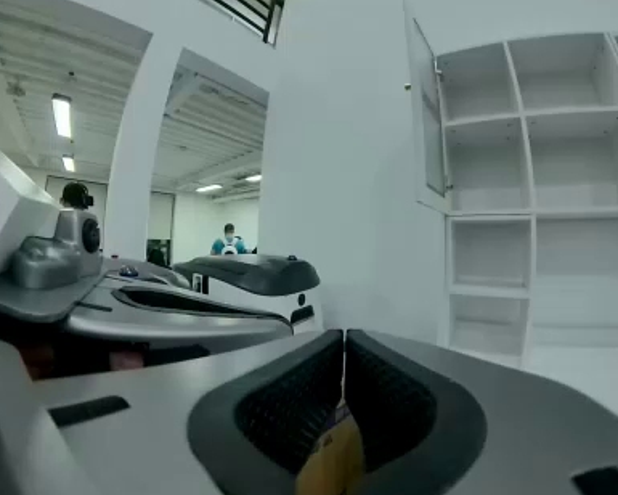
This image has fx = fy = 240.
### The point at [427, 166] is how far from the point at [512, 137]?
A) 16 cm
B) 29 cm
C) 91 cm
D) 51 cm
D

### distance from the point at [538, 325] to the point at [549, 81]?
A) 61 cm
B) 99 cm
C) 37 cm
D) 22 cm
B

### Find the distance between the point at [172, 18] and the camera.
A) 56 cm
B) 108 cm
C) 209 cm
B

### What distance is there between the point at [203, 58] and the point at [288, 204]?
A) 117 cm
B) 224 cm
A

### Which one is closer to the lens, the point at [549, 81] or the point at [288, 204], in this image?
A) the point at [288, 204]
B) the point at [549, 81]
B

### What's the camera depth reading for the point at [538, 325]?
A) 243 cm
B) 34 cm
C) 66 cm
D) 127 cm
C

